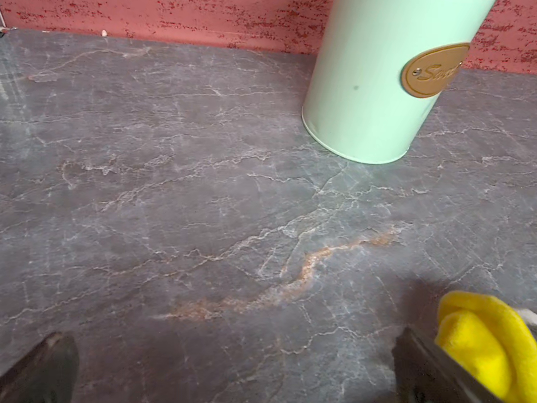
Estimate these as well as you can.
Q: Does reaching the blue-and-yellow toy charm seen at (529, 369) mean moving the hand left or right?
A: To bring the tool in line with the blue-and-yellow toy charm seen at (529, 369), nudge it right.
Q: image from the wrist: is it up or down to get on the blue-and-yellow toy charm seen at (529, 369)
A: In the wrist camera image, pointing straight at the blue-and-yellow toy charm seen at (529, 369) requires the gripper to move down.
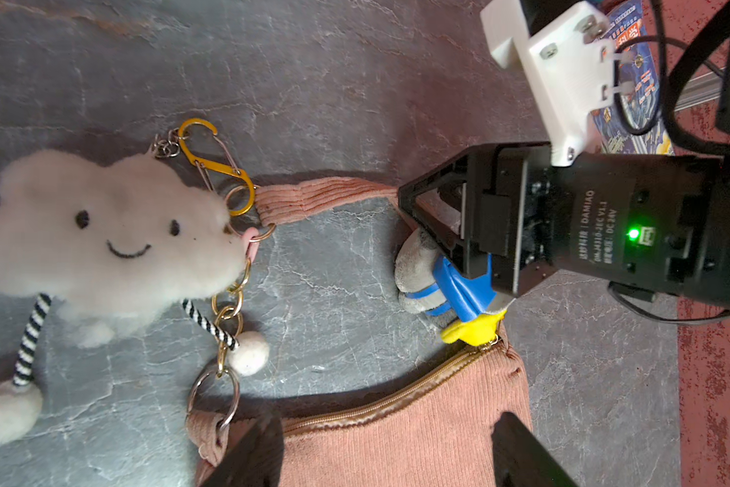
Q: Does reaching the white cloud decoration seen at (103, 238) mean moving the hand left or right?
A: To bring the tool in line with the white cloud decoration seen at (103, 238), nudge it left.
Q: image from the wrist: is it up or down to get on the bag seen at (393, 461)
A: In the wrist camera image, pointing straight at the bag seen at (393, 461) requires the gripper to move down.
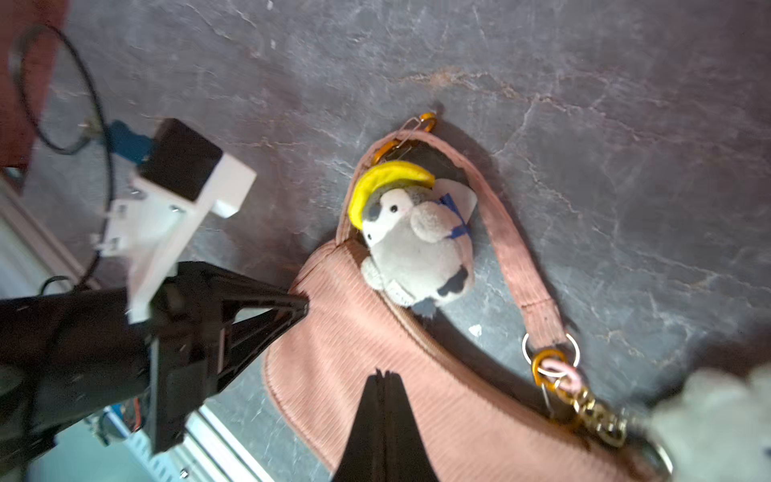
Q: image from the wrist: is it up or down to get on the yellow cap seen at (392, 173)
A: In the wrist camera image, pointing straight at the yellow cap seen at (392, 173) requires the gripper to move up.
